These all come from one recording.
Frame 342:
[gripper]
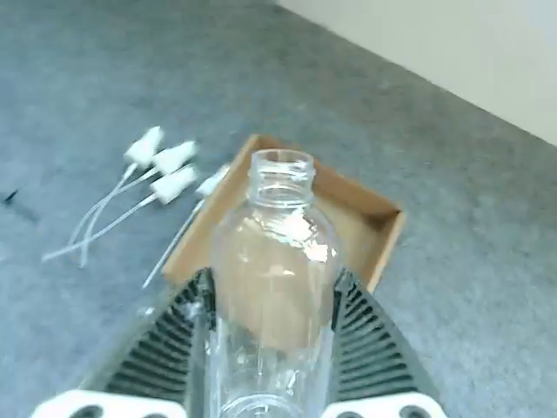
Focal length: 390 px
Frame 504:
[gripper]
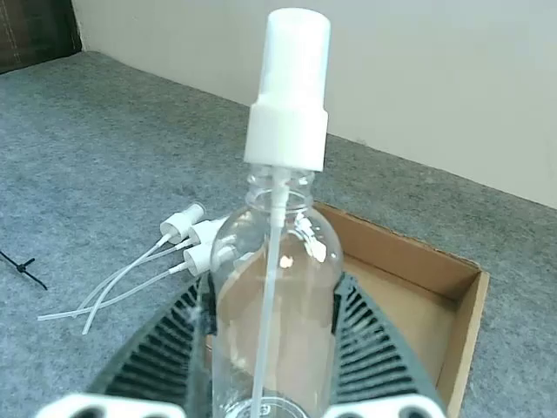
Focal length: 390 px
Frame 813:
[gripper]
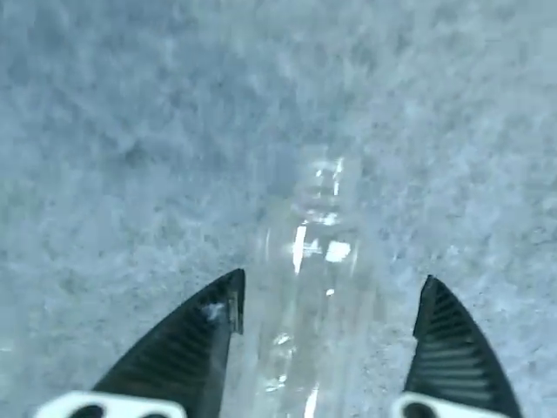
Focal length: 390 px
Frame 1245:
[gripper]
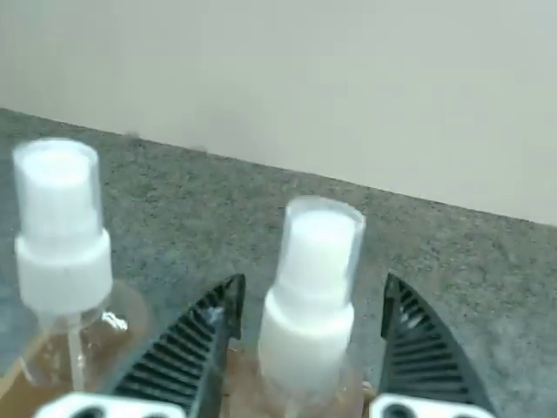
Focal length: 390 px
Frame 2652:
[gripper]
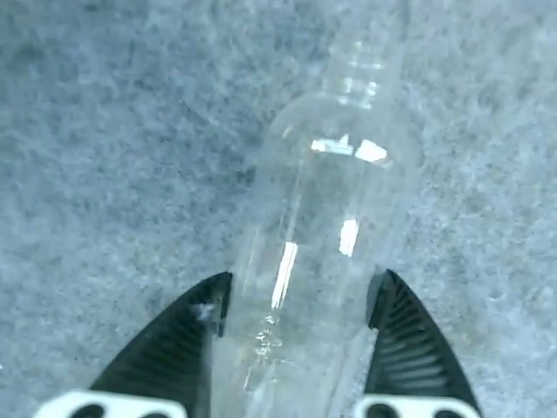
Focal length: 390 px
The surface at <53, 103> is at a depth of five inches.
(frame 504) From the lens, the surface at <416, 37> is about sixteen inches away.
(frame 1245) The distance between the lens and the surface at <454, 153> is twelve inches.
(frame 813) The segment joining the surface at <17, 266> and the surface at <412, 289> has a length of six inches.
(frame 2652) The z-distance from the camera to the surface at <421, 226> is five inches.
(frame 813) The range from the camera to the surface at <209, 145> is five inches.
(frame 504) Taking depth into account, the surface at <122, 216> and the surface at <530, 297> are fourteen inches apart.
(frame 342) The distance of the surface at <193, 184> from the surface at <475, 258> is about eleven inches.
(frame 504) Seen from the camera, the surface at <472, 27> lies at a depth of fifteen inches.
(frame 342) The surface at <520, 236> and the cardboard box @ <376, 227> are six inches apart.
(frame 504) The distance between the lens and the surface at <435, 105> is seventeen inches.
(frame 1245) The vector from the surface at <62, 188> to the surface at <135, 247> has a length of seven inches.
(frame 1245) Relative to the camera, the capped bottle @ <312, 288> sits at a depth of three inches.
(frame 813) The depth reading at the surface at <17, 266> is six inches.
